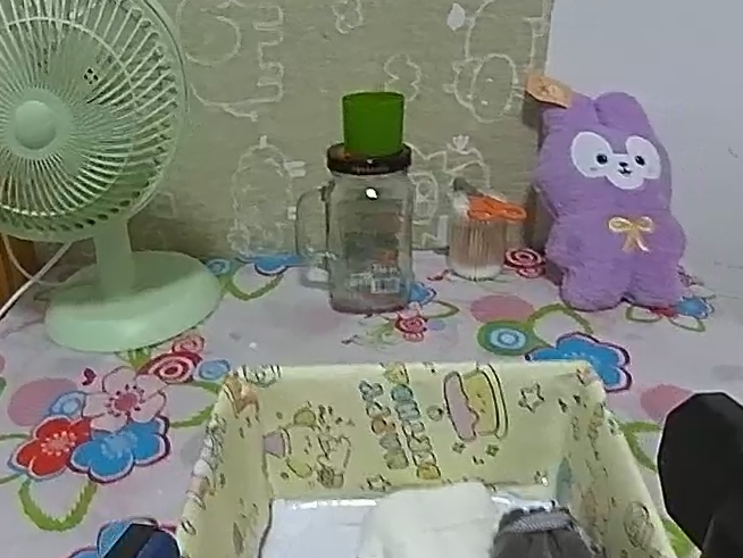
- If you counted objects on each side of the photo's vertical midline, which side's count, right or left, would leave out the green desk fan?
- Right
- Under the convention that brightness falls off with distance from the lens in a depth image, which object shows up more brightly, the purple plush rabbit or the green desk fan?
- The green desk fan
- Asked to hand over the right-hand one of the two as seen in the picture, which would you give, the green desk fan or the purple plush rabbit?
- The purple plush rabbit
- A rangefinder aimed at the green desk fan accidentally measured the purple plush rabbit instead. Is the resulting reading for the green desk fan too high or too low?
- Too high
